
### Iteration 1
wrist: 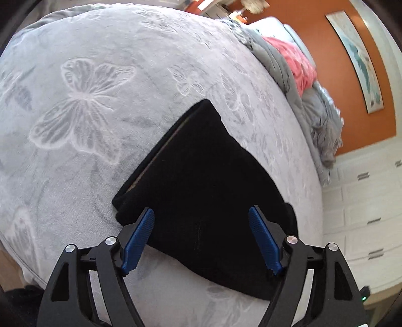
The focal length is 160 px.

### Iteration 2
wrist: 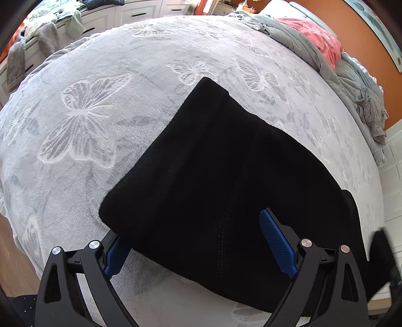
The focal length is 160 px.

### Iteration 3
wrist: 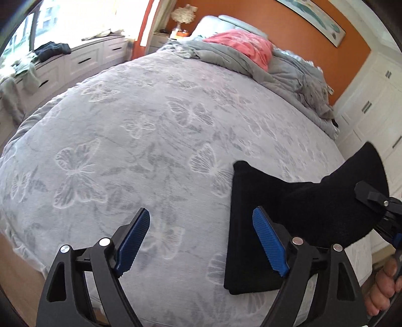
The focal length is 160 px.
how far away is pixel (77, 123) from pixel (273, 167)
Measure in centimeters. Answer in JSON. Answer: {"answer_cm": 48.5}
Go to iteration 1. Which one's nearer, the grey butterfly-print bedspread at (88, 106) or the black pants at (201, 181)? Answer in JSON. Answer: {"answer": "grey butterfly-print bedspread"}
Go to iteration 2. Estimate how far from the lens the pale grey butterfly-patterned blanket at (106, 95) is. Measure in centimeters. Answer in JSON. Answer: {"answer_cm": 14.0}
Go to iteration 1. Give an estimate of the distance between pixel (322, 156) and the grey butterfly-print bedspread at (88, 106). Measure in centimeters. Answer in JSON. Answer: {"answer_cm": 161.3}
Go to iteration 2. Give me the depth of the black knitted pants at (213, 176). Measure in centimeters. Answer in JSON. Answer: {"answer_cm": 12.4}
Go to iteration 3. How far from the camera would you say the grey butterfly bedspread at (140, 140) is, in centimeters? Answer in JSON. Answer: {"answer_cm": 27.9}
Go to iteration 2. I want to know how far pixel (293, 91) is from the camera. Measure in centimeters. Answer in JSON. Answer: {"answer_cm": 29.5}
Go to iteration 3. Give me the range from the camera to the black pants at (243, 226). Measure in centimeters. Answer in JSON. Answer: {"answer_cm": 23.4}
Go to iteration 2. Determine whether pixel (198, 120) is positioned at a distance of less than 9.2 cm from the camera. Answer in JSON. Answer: {"answer": false}
